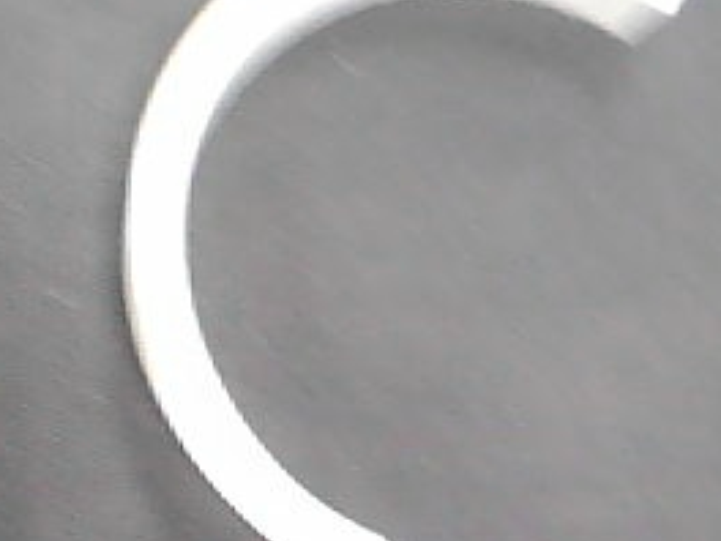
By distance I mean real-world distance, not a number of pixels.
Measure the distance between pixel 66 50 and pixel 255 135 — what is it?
0.046 metres

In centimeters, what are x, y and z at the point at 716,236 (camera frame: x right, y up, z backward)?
(8.6, 0.8, -33.1)

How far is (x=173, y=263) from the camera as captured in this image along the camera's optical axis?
28.9 centimetres

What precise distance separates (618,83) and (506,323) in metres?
0.069

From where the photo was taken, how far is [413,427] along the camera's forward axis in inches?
11.82

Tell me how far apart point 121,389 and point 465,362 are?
78 mm

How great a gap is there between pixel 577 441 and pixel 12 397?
126 millimetres

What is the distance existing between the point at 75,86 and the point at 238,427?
85 mm

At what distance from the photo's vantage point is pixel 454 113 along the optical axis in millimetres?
323

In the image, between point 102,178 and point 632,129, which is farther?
point 632,129

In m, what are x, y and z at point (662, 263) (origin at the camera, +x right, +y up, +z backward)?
(0.072, 0.002, -0.325)

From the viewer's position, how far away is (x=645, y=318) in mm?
321

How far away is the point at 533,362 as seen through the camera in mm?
311

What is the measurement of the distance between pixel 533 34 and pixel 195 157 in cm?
9.2

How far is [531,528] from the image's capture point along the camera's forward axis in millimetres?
301

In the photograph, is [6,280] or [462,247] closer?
[6,280]

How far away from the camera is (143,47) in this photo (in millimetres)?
308

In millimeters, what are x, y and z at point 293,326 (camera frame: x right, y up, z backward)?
(-15, -12, -300)

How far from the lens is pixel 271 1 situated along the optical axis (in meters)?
0.304

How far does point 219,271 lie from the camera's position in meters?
0.299
